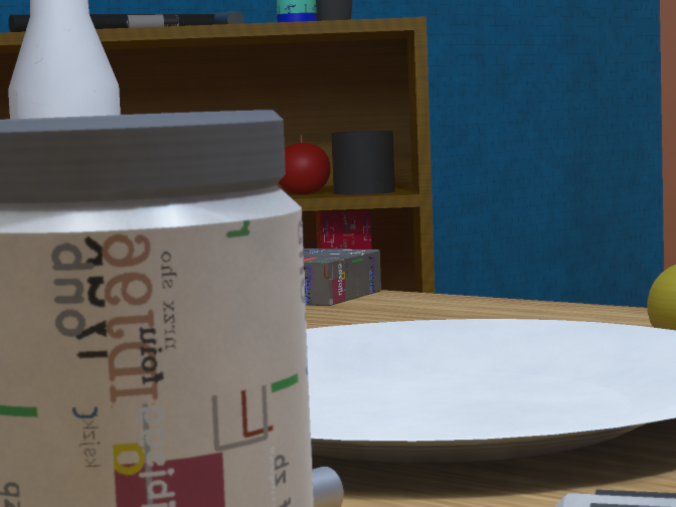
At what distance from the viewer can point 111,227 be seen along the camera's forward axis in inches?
10.62

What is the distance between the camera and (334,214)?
2.073 metres

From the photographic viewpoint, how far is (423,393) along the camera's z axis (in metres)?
0.624

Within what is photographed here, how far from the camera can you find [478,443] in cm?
48.8

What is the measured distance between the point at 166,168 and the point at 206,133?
10 mm

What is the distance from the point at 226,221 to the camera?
0.278 meters

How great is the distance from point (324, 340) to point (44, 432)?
1.394ft

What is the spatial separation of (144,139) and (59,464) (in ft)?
0.199

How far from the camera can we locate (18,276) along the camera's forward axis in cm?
27.2

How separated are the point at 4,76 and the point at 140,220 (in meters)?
2.090

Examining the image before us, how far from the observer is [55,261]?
27.0cm

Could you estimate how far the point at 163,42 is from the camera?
2107 millimetres

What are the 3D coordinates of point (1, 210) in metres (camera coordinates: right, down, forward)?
(-0.061, -0.008, 0.277)

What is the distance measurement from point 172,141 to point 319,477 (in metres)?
0.204

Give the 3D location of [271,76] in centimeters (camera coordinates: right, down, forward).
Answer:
(-10.1, -26.7, 228.5)

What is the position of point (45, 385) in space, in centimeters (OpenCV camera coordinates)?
(-5.3, 2.4, 27.3)

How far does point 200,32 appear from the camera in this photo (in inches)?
78.53
